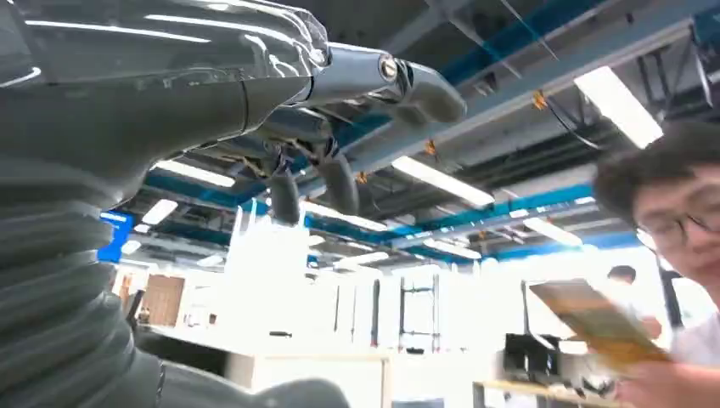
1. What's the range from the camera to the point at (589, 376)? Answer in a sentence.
The depth is 206.0 centimeters.
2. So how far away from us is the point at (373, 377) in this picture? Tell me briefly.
49.4 centimeters or so.
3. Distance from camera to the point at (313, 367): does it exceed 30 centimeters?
yes
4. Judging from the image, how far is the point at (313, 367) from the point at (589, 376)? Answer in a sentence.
It's about 224.0 centimeters.
